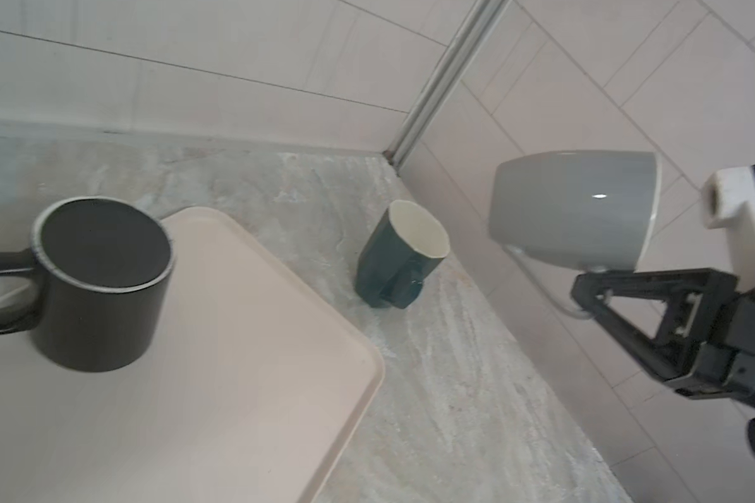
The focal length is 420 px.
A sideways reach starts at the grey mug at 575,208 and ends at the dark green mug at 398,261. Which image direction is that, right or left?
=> left
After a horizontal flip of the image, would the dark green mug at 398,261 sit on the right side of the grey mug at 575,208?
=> yes
